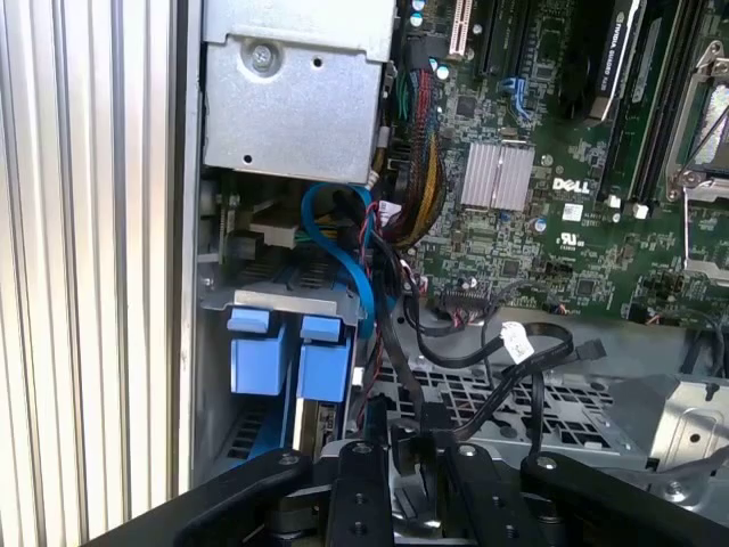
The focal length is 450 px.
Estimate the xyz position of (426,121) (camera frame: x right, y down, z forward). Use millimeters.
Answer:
(31, -79, 226)

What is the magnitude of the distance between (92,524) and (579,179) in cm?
51.4

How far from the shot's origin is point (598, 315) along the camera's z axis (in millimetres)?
336

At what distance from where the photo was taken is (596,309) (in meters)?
0.334

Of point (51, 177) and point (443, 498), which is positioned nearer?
point (443, 498)

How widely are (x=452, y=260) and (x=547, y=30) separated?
0.523ft

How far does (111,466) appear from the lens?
0.401 m

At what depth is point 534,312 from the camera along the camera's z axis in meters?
0.342

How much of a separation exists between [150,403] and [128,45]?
0.915ft

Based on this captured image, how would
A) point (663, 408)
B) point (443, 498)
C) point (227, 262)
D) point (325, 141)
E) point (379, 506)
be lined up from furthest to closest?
point (663, 408)
point (227, 262)
point (325, 141)
point (443, 498)
point (379, 506)

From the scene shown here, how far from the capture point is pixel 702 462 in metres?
0.236

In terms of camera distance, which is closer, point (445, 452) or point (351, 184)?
point (445, 452)

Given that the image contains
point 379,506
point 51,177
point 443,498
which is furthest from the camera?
point 51,177

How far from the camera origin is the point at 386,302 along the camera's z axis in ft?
0.787

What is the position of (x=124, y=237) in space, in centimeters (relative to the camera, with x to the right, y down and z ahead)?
(-18.4, -3.2, 34.2)

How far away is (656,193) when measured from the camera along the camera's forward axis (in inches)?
11.92

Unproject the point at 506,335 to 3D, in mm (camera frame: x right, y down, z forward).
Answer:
(72, 29, 230)

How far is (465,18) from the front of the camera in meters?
0.272

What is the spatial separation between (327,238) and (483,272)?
0.132 metres

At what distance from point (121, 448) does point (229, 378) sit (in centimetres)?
21.5

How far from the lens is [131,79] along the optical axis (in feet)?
1.025

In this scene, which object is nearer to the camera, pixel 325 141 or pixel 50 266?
pixel 325 141

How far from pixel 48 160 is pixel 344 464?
0.344m
